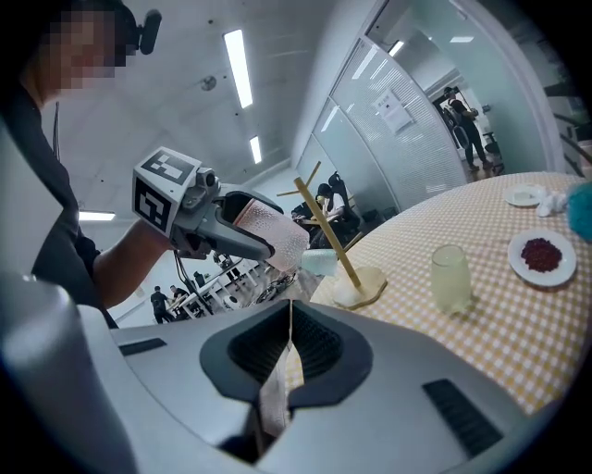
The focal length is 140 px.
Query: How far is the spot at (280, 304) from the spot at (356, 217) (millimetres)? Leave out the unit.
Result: 2059
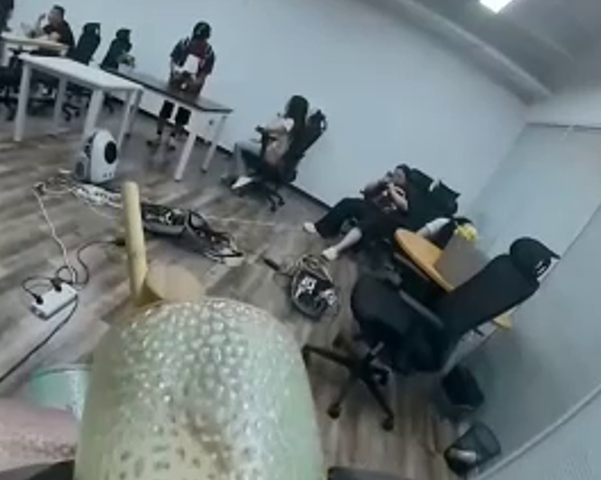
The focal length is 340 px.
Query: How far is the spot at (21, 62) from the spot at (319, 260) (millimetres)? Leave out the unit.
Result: 3823
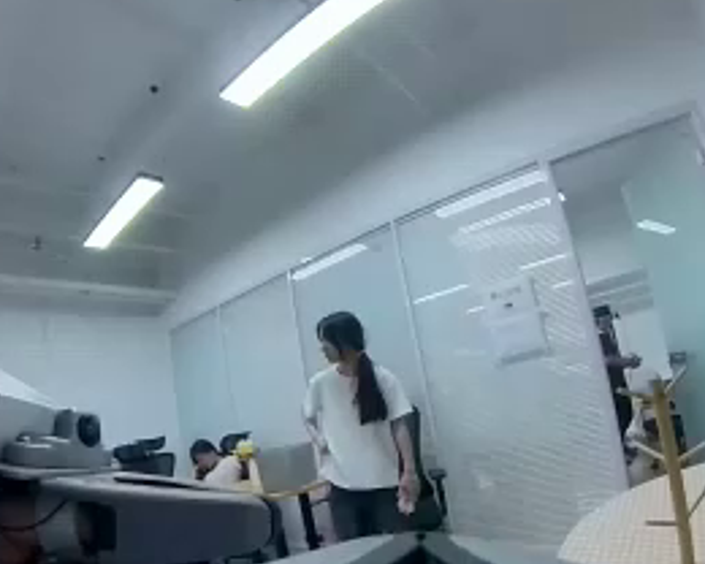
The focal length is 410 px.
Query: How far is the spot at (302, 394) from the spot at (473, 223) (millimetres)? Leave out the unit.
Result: 1938
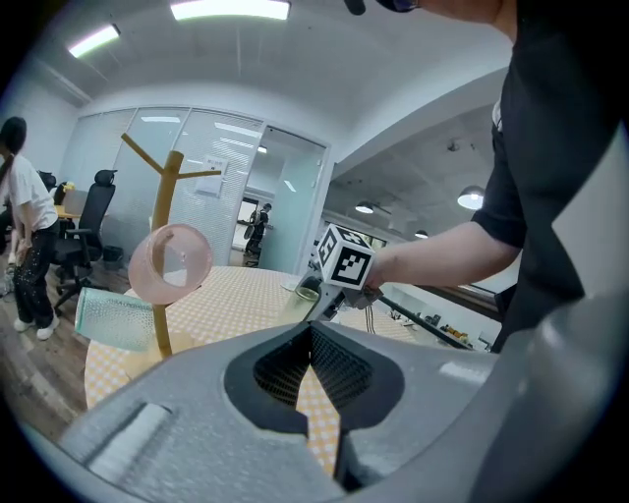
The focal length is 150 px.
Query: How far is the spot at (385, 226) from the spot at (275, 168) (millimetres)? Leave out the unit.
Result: 4389
